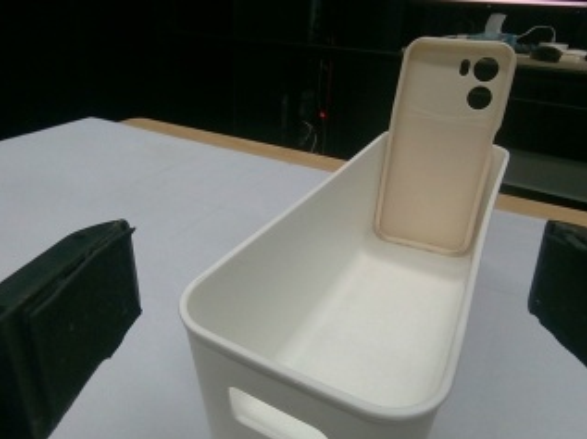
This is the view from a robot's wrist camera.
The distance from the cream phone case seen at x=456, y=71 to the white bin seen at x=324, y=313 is 21.2 cm.
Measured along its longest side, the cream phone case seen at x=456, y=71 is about 17.0 cm.
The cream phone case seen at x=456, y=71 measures 8.1 cm across.
